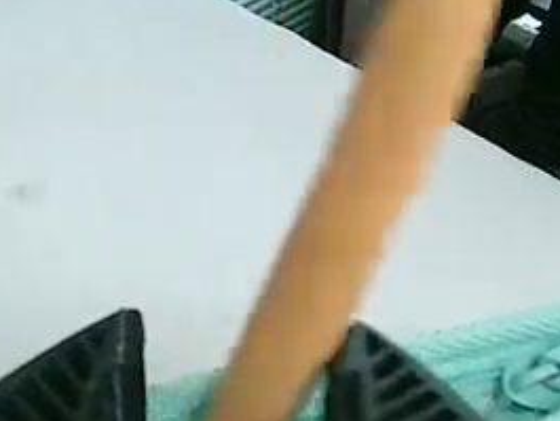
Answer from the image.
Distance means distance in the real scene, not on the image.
As the crow flies, point (195, 208) to point (218, 367) is eighty-two millimetres.
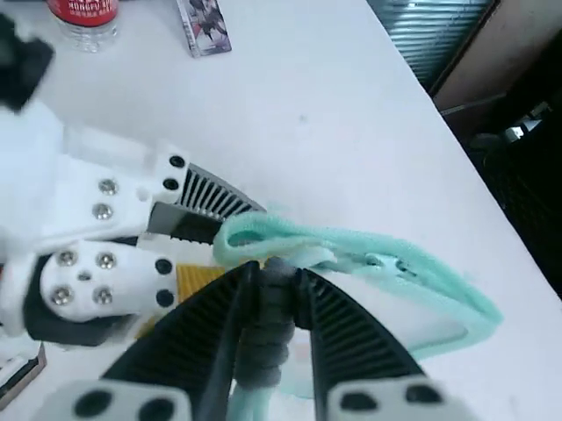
As the crow flies, point (356, 357) to point (92, 234) is ninety-eight millimetres.
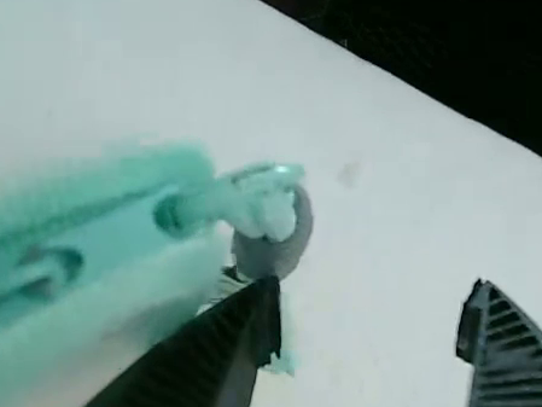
As the crow flies, point (447, 135) to point (372, 268) is one hundred thirty-five millimetres.
